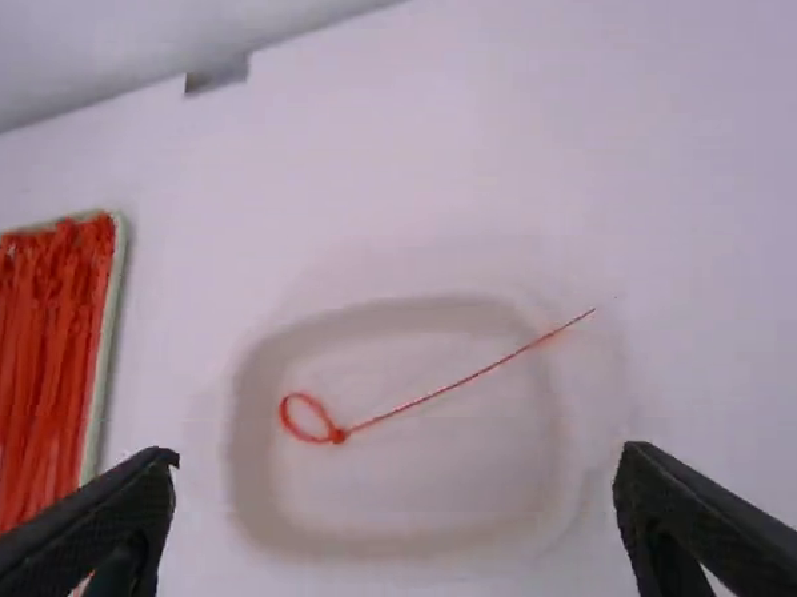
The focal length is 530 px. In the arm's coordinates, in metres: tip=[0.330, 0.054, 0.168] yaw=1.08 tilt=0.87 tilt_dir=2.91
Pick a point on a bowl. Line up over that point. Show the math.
Bowl: pixel (473, 483)
Where the gripper would land: (515, 485)
Gap right in the image ~ -0.022 m
Gap up in the image ~ 0.002 m
Image right, in the arm's axes = (cos(yaw), sin(yaw)) = (cos(1.08), sin(1.08)) = (0.471, 0.882)
Image up, in the arm's axes = (-sin(yaw), cos(yaw)) = (-0.882, 0.471)
Move = gap right * image right + gap up * image up = -0.022 * (0.471, 0.882) + 0.002 * (-0.882, 0.471) = (-0.012, -0.018) m
Target = tip + move = (0.330, 0.054) + (-0.012, -0.018) = (0.318, 0.036) m
Length of the move = sqrt((-0.012)**2 + (-0.018)**2) = 0.022 m
Lined up already (within 0.02 m)? 0.022 >= 0.02, so no
